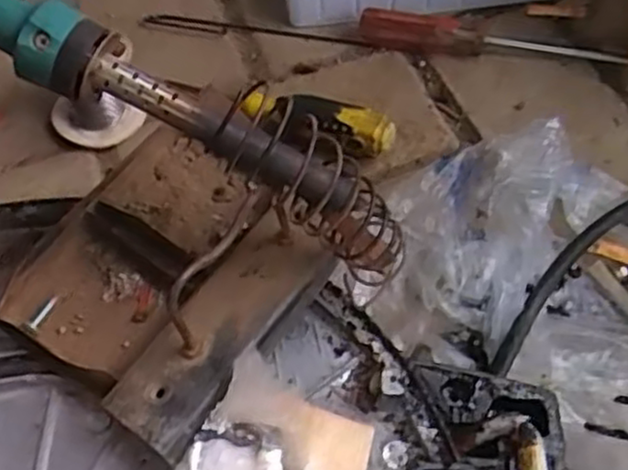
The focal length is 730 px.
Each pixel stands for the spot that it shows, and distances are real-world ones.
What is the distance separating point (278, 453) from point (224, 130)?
115 millimetres

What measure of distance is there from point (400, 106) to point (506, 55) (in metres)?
0.079

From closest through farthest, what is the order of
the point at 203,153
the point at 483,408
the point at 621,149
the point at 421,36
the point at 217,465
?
the point at 217,465, the point at 483,408, the point at 203,153, the point at 621,149, the point at 421,36

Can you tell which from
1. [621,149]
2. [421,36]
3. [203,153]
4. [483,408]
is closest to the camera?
[483,408]

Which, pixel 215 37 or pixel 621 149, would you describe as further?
pixel 215 37

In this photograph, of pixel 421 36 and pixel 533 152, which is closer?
pixel 533 152

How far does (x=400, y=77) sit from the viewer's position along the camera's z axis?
449 millimetres

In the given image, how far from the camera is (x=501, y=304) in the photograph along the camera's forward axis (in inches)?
13.06

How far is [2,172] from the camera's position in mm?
431

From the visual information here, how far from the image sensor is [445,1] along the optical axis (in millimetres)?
470

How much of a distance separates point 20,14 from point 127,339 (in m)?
0.124

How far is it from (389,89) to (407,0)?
0.220 feet

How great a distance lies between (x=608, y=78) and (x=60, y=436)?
36.0cm

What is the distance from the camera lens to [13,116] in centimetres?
44.9

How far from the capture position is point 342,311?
296 millimetres

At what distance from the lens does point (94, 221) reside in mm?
306

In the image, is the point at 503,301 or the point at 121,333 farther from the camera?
the point at 503,301

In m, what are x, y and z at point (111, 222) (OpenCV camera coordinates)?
(-0.083, -0.005, 0.304)

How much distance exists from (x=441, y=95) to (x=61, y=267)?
24.9 centimetres

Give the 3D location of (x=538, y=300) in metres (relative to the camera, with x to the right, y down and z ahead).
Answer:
(0.105, 0.031, 0.337)

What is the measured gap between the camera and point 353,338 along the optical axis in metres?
0.292

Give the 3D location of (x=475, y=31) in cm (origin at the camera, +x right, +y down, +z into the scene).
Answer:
(10.1, -12.7, 45.2)

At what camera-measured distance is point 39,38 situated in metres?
0.232
